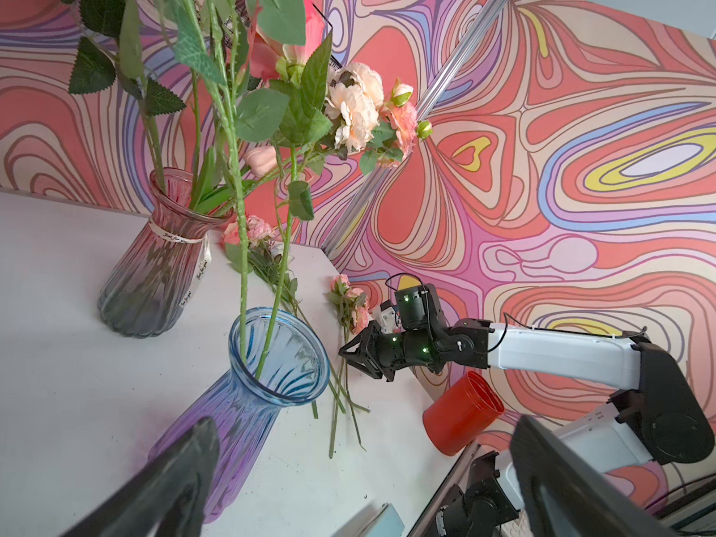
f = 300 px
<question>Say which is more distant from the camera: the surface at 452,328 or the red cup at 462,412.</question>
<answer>red cup at 462,412</answer>
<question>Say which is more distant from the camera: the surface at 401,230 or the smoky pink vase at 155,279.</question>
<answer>surface at 401,230</answer>
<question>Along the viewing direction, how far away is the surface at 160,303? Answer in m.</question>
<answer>0.417</answer>
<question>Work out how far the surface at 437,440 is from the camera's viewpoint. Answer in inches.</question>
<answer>26.4</answer>
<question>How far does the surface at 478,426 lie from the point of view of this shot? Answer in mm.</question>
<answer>642</answer>
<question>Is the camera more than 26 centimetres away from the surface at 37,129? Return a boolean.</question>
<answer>true</answer>
